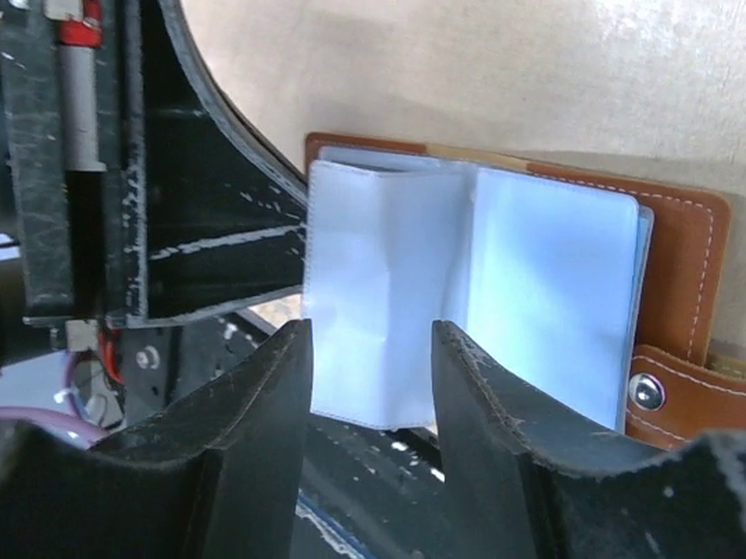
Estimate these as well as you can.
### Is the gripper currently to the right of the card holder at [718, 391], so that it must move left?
no

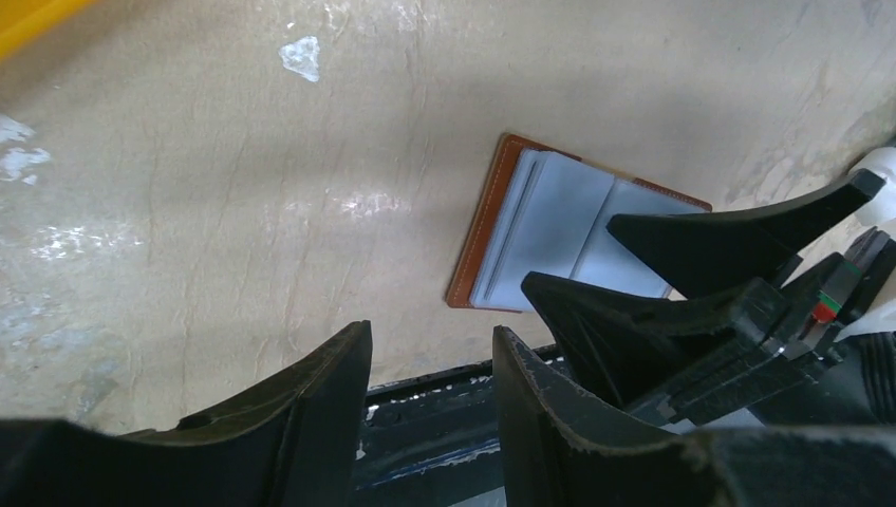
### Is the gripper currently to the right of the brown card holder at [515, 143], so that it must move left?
no

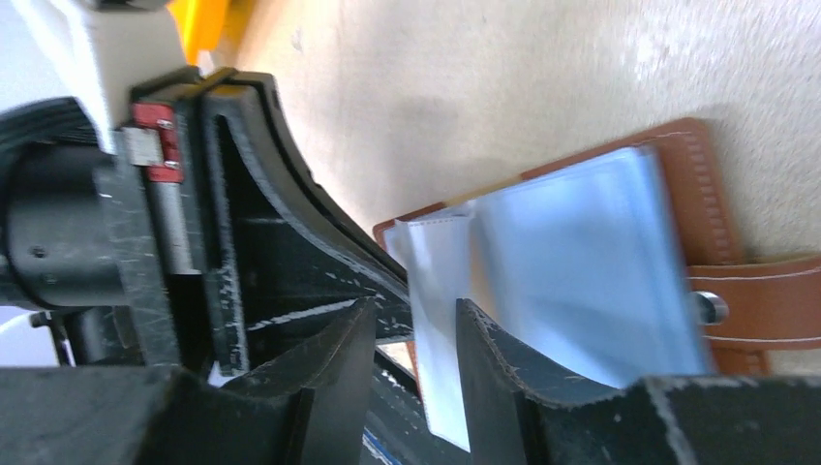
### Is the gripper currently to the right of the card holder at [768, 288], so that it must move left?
no

